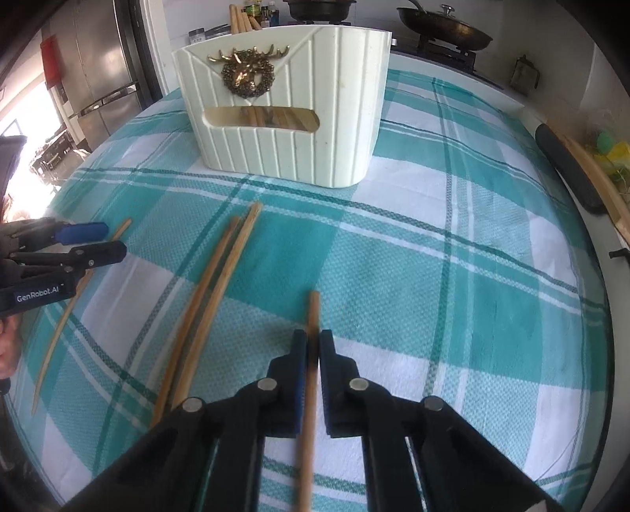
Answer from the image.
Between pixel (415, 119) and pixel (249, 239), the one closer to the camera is pixel (249, 239).
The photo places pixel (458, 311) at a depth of 13.0 centimetres.
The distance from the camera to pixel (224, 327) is 12.9 centimetres.
